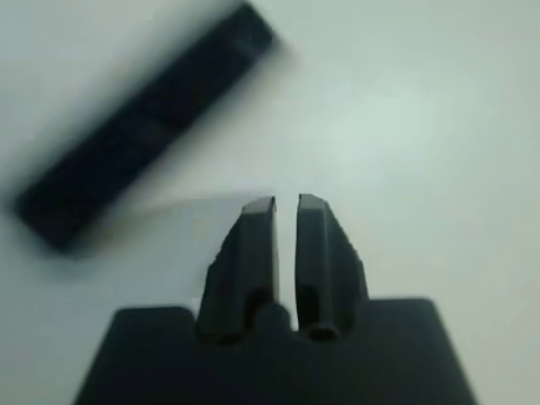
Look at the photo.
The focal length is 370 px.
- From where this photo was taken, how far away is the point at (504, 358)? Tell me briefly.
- Measured from the camera, the point at (504, 358) is 16.1cm away.
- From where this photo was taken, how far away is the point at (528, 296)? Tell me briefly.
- Measured from the camera, the point at (528, 296) is 15.6cm away.
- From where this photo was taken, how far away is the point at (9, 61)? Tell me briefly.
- Measured from the camera, the point at (9, 61) is 10.9cm away.
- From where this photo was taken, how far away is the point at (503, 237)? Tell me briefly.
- Measured from the camera, the point at (503, 237) is 14.8cm away.
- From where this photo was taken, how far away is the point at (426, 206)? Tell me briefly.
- Measured from the camera, the point at (426, 206) is 13.9cm away.
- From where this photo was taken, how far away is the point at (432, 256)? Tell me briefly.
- Measured from the camera, the point at (432, 256) is 14.3cm away.
